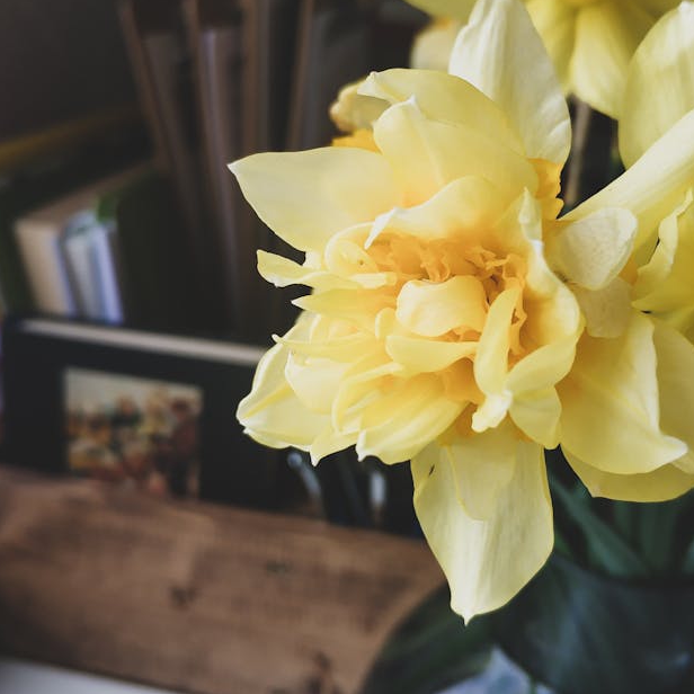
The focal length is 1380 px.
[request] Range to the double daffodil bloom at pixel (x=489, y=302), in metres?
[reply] It's roughly 0.252 metres from the lens.
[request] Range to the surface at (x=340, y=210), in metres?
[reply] It's roughly 0.260 metres from the lens.
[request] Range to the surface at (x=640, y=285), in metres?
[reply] It's roughly 0.253 metres from the lens.
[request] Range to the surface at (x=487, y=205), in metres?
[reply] It's roughly 0.249 metres from the lens.
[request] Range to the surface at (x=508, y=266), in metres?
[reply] It's roughly 0.251 metres from the lens.
